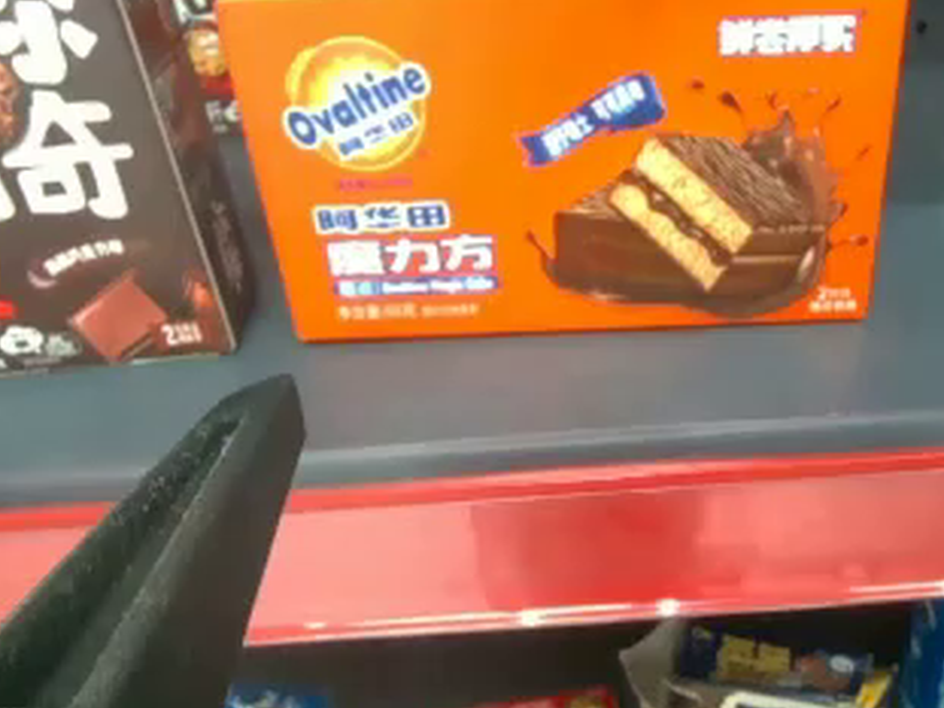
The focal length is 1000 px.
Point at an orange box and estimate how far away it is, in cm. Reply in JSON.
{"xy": [569, 129], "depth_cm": 25.6}
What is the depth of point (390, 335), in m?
0.292
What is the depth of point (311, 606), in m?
0.253
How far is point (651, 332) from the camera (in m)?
0.291
